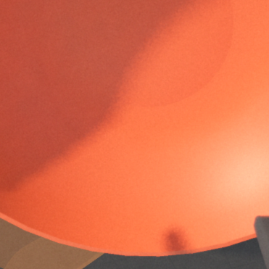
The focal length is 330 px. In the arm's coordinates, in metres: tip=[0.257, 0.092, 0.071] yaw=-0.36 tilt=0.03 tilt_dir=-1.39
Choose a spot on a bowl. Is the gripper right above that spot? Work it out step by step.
Bowl: pixel (143, 80)
Spot straight below the gripper: (122, 85)
Offset right in the picture ≈ 0.011 m
Offset up in the picture ≈ 0.003 m
Picture right, in the arm's axes = (cos(yaw), sin(yaw)) = (cos(-0.36), sin(-0.36)) = (0.936, -0.352)
Picture up, in the arm's axes = (-sin(yaw), cos(yaw)) = (0.352, 0.936)
Move = offset right × picture right + offset up × picture up = 0.011 × (0.936, -0.352) + 0.003 × (0.352, 0.936) = (0.011, -0.001) m
Target = tip + move = (0.257, 0.092) + (0.011, -0.001) = (0.268, 0.091) m
Distance to move = √(0.011² + (-0.001)²) = 0.011 m
Lined up (within 0.02 m)? 0.011 < 0.02, so yes
